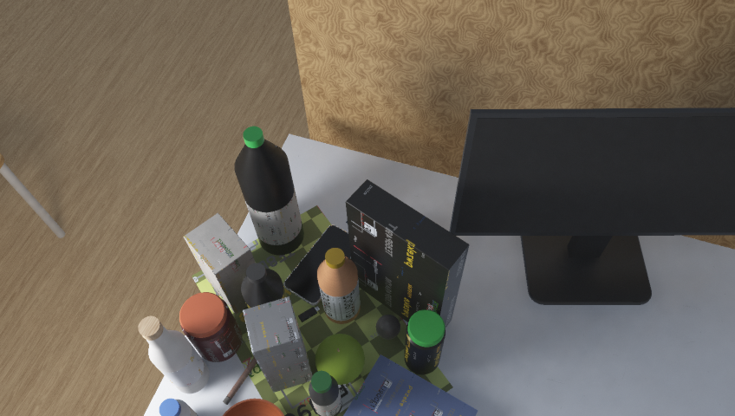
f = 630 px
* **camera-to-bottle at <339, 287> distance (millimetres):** 995
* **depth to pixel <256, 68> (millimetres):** 2686
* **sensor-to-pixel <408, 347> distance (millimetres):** 986
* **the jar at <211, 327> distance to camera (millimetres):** 982
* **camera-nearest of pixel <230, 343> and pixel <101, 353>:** pixel <230, 343>
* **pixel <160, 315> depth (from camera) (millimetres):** 2090
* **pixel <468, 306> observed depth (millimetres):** 1128
